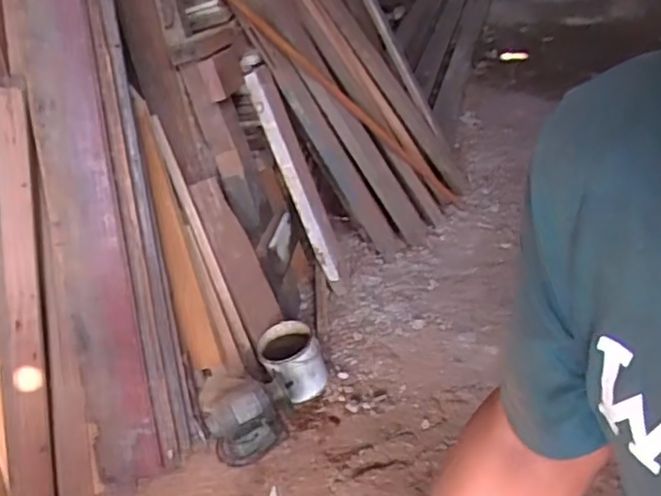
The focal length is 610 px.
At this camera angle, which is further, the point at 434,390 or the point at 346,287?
the point at 346,287

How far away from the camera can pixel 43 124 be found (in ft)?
4.724

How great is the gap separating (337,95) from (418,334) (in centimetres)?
94.0

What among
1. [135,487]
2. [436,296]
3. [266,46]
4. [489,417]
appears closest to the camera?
[489,417]

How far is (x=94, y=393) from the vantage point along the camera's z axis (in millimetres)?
1610

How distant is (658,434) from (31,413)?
1.683 metres

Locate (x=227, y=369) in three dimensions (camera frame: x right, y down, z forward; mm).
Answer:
(-334, 395, 1975)

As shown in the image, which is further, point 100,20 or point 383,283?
point 383,283

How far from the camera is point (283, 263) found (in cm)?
208.8

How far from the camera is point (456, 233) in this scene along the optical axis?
99.38 inches

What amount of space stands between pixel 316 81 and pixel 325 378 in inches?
41.18

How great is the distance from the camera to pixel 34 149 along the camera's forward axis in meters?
1.450

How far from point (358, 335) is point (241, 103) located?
0.898 meters

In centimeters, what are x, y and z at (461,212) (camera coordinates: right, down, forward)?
(57.6, -15.8, 269.0)

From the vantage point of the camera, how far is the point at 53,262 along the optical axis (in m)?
1.564

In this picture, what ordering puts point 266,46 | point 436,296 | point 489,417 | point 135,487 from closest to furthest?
point 489,417 → point 135,487 → point 266,46 → point 436,296

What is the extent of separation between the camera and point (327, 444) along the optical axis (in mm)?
1759

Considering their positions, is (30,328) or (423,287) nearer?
(30,328)

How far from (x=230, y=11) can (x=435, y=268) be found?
120.6cm

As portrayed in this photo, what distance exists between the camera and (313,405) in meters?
1.886

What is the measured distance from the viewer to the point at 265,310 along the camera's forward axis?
2.043 meters

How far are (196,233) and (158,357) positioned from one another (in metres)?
0.390

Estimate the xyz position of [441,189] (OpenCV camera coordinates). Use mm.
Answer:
(497, -262, 2719)
